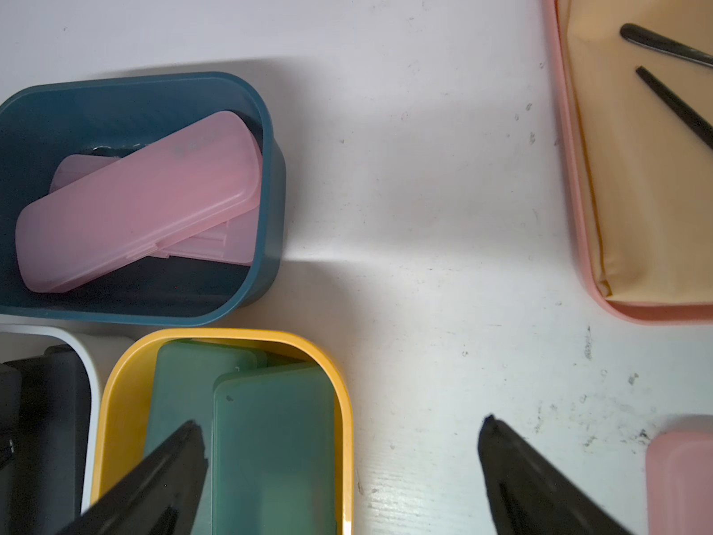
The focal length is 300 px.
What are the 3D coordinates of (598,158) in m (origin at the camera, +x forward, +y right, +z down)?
(0.222, 0.171, -0.072)

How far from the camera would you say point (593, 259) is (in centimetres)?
21.9

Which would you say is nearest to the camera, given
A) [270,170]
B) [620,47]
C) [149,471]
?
[149,471]

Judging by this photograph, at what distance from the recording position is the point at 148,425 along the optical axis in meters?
0.188

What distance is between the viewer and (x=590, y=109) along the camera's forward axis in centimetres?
22.6

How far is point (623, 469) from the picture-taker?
21.3cm

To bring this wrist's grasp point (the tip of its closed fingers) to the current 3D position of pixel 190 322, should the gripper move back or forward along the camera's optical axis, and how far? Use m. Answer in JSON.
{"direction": "forward", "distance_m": 0.092}

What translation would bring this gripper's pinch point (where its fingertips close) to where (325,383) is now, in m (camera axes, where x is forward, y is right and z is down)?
(0.081, -0.014, 0.014)

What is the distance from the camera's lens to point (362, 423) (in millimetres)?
231

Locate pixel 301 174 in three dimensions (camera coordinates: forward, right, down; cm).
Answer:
(25.7, -4.9, -7.6)

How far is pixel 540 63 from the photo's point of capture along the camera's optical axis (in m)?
0.249

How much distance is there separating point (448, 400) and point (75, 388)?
28.0 cm

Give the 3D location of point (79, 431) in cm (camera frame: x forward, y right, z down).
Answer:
(21.0, -20.5, 11.3)

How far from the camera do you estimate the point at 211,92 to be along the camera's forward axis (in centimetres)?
22.1

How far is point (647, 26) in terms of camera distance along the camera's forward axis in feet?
0.775

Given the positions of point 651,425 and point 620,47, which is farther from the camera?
point 620,47

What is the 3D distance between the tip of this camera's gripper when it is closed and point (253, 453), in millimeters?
91

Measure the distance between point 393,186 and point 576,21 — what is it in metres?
0.174

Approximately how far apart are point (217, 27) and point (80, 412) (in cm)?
33.4

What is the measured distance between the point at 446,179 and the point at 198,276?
22.2cm

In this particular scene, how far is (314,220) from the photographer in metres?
0.251

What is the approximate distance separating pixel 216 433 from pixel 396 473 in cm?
14.0

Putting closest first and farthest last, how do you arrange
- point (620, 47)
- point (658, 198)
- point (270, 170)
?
point (270, 170) < point (658, 198) < point (620, 47)

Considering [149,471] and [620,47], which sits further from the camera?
[620,47]

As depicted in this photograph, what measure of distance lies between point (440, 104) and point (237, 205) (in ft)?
0.597

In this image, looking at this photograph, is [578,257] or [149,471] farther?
[578,257]

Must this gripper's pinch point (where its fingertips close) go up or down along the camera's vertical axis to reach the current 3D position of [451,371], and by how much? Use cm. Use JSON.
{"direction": "down", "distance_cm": 2.2}
